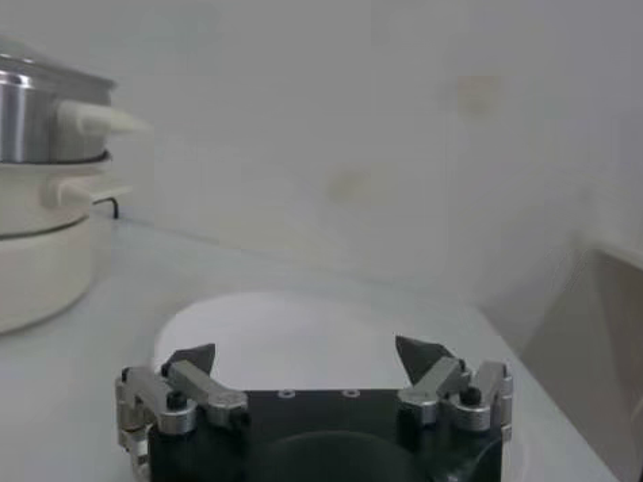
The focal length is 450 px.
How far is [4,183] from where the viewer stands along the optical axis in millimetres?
308

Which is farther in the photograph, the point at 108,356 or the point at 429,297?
the point at 429,297

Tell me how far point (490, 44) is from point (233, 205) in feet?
1.472

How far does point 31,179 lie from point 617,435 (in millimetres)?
939

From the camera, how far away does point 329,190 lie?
708mm

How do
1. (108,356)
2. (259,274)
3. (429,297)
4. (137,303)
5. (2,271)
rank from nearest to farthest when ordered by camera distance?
(2,271), (108,356), (137,303), (259,274), (429,297)

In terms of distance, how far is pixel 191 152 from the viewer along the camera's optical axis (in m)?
0.702

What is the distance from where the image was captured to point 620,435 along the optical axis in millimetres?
785

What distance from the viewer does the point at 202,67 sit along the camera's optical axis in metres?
0.682

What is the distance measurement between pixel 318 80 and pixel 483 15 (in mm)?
248

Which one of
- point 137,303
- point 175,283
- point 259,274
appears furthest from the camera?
point 259,274

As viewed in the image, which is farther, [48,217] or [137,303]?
[137,303]

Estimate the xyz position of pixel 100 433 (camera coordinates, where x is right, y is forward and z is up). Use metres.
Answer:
(-0.148, 0.285, -0.129)

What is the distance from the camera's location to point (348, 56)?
66.6 centimetres

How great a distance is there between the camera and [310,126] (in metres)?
0.688

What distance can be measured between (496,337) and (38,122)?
588 millimetres

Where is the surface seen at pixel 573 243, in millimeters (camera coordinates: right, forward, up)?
(390, 721, -4)

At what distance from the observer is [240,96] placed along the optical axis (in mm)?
685

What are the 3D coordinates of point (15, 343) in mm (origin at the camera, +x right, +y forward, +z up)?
(-257, 352, -86)

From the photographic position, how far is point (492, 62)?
664 millimetres

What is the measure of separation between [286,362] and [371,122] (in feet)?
1.340

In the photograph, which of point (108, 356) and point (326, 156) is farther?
point (326, 156)

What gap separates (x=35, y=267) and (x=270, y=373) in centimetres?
21.9
